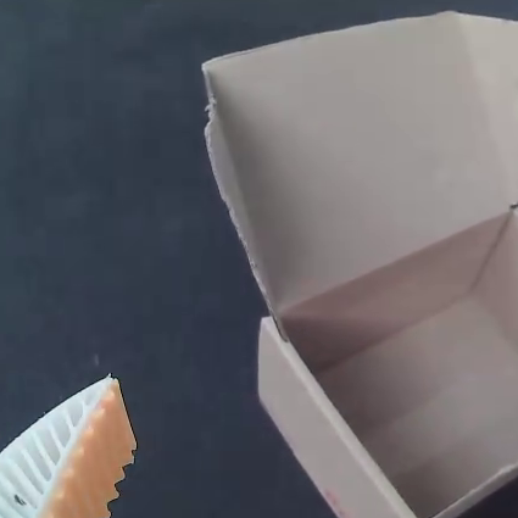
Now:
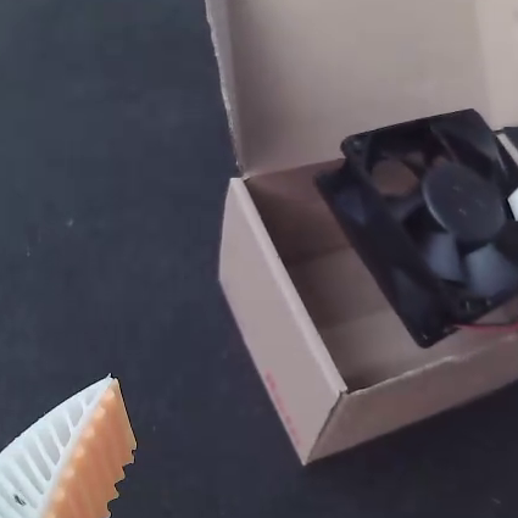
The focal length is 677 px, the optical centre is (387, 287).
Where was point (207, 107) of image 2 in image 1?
[207, 205]
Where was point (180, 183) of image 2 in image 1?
[197, 297]
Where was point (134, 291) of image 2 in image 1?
[176, 424]
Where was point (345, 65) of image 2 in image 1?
[356, 174]
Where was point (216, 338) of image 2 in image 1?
[267, 459]
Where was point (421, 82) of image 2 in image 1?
[434, 174]
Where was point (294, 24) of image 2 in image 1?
[297, 141]
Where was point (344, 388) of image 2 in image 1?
out of view
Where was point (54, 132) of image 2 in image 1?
[53, 257]
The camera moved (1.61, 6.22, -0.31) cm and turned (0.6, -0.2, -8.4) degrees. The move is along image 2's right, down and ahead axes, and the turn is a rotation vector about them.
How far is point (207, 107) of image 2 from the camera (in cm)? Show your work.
Same point in image 1: (207, 205)
Lens distortion: too large to triangulate
Depth ≈ 47.5 cm
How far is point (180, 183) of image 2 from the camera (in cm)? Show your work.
Same point in image 1: (197, 297)
Lens distortion: too large to triangulate
Depth ≈ 42.7 cm
